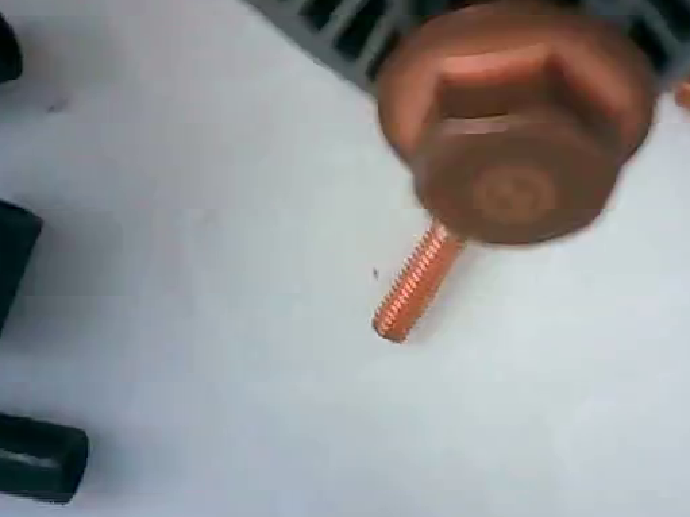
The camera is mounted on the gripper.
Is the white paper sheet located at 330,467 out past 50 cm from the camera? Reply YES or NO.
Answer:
NO
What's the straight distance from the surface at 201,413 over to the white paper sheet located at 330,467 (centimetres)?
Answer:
6.6 cm
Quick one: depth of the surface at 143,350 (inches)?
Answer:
11.4 in
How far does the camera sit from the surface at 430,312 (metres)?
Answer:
0.300 m
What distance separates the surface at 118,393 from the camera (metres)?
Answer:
0.289 m
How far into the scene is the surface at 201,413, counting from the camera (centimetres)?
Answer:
29.2 cm
